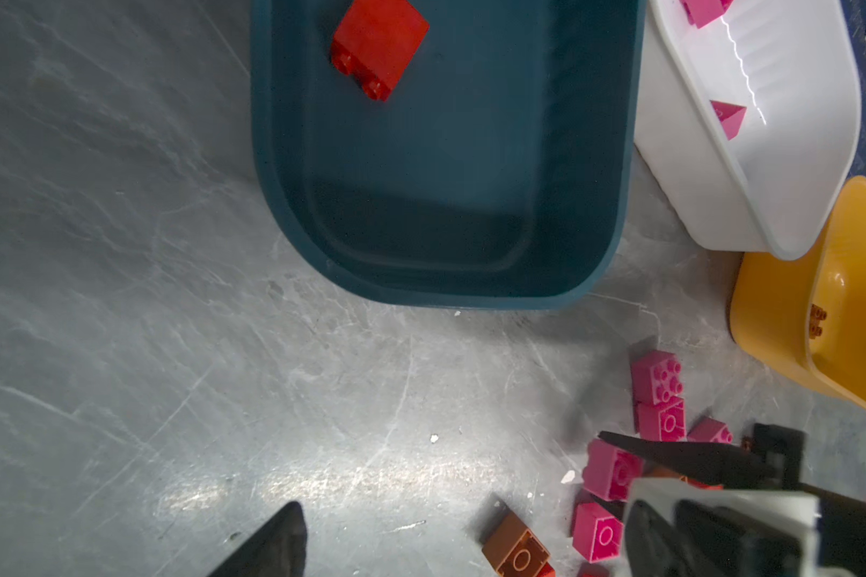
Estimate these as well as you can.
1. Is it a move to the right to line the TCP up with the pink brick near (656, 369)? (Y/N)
Y
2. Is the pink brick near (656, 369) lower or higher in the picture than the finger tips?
Higher
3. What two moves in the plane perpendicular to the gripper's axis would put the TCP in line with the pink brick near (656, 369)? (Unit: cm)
Right by 14.1 cm, down by 7.3 cm
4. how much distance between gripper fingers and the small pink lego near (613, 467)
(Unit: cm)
Approx. 16.3 cm
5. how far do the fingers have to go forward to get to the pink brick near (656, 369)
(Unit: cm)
Approx. 16.9 cm
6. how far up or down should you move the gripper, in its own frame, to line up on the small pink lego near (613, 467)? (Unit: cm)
Down by 9.5 cm
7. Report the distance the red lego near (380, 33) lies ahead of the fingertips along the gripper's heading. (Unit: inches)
Approx. 5.7 in
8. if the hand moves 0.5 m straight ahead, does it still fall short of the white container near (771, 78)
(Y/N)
N
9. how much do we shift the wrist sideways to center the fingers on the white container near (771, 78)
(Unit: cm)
Right by 25.5 cm
